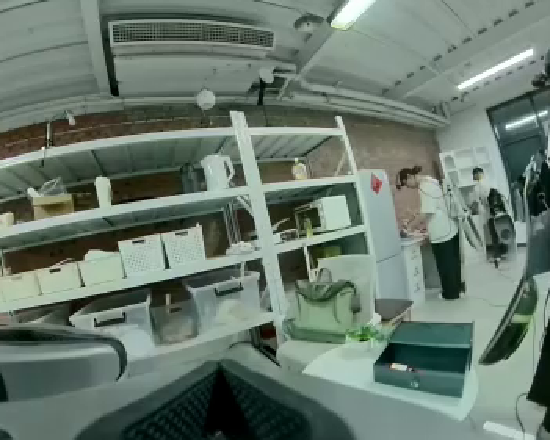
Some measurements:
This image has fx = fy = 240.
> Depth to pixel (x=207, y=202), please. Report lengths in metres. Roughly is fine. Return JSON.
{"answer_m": 1.48}
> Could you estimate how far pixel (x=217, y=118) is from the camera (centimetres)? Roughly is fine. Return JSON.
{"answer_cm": 216}
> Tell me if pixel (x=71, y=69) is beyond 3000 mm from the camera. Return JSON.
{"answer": false}
